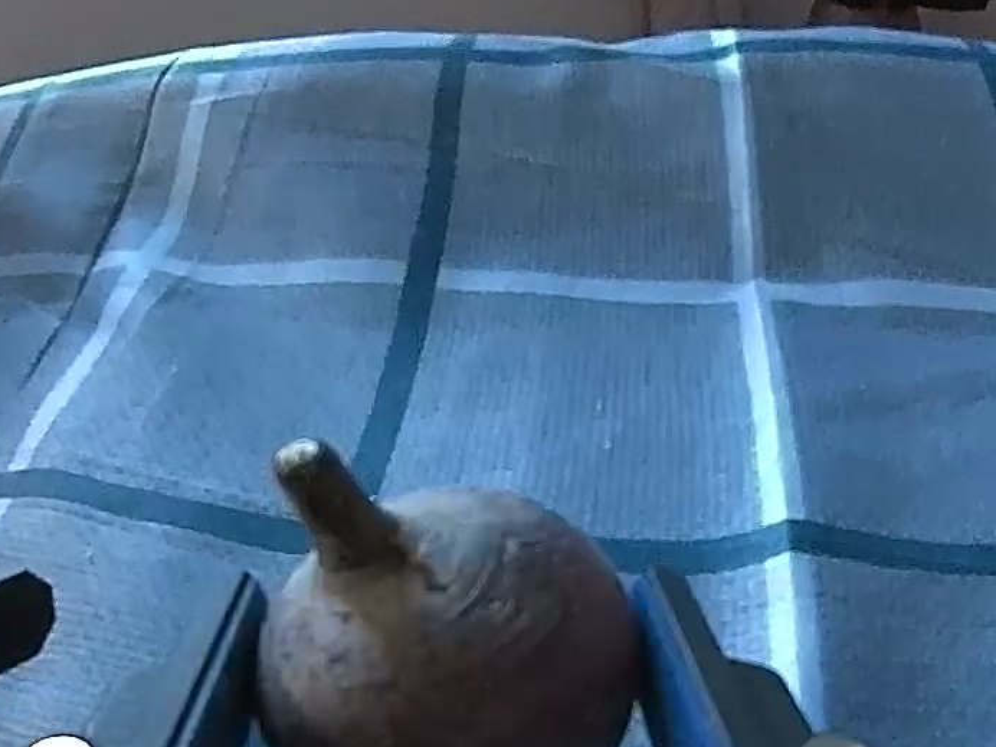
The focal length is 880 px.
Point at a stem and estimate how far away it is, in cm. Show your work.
Location: (350, 531)
Edge pixels: (305, 439), (372, 565)
Size in the image = sqrt((372 - 305)^2 + (565 - 439)^2) = 143 px
True size: about 1.6 cm
Distance from the camera = focal length * true size / size in the image = 880 * 1.6 / 143 = 9.8 cm
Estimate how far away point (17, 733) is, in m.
0.165
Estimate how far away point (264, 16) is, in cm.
141.1
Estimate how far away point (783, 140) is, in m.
0.273
